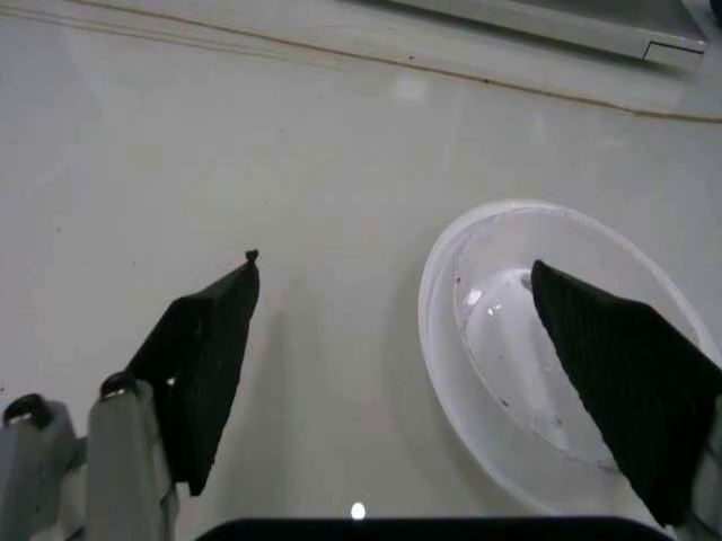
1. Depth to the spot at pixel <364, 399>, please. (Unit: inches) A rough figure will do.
around 5in
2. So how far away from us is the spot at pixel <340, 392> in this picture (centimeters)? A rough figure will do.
around 13cm
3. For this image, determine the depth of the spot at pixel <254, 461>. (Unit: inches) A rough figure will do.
around 5in
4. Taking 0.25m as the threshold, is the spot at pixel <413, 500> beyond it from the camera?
nope
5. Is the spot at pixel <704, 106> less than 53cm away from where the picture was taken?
yep
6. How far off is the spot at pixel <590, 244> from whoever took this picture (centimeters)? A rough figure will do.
around 16cm
